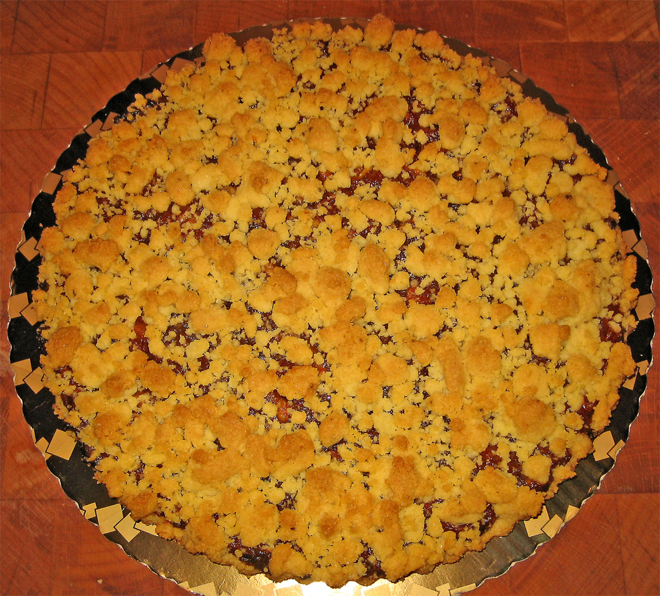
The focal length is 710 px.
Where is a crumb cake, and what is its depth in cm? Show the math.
Position in the image: (333, 306)
Opposite edges: (42, 316), (633, 292)
Size in the image = sqrt((633 - 42)^2 + (316 - 292)^2) = 591 px
Actual size ≈ 27.5 cm
Distance from the camera = focal length * actual size / size in the image = 710 * 27.5 / 591 = 33.0 cm
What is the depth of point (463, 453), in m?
0.32
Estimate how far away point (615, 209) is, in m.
0.34
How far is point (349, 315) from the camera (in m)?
0.32
